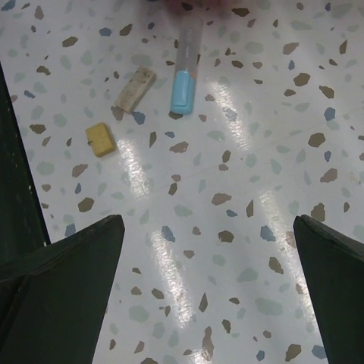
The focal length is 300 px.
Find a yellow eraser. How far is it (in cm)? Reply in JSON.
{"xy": [100, 140], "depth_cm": 32.4}
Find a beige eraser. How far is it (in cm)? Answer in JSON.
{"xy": [134, 87], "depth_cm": 33.1}
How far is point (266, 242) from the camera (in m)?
0.304
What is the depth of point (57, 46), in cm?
36.2
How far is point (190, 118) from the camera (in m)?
0.332
